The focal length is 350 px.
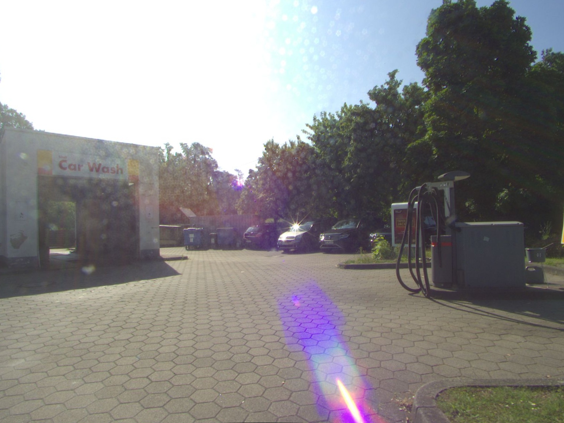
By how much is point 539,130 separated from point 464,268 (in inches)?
405

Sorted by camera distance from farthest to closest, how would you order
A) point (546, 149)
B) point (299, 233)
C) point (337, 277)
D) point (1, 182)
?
point (299, 233) > point (546, 149) > point (1, 182) > point (337, 277)

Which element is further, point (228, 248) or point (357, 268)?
point (228, 248)

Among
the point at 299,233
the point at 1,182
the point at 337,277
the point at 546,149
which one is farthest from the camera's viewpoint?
the point at 299,233

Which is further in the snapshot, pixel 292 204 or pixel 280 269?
pixel 292 204

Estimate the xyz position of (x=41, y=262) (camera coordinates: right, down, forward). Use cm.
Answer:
(-817, 166, 1126)

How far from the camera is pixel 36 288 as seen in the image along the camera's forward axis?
7687 mm

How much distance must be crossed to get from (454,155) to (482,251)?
361 inches

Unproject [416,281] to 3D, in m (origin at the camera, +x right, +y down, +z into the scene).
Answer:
(2.66, 1.33, 7.03)

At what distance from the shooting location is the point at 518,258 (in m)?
6.12

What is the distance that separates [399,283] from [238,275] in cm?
401

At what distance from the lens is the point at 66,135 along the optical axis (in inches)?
474

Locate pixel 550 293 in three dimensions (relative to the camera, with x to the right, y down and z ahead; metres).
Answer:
(4.35, 1.29, 5.87)

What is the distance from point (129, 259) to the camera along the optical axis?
13.5 metres

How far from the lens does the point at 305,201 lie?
75.8 feet

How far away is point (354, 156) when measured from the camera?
18.3 m

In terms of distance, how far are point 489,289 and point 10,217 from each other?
1331 centimetres

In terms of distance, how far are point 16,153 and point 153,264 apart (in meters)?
5.70

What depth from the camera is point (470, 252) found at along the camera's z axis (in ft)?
20.2

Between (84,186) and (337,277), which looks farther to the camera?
(84,186)

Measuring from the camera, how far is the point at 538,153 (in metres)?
13.4

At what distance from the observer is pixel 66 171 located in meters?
12.0

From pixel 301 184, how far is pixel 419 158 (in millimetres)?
11395
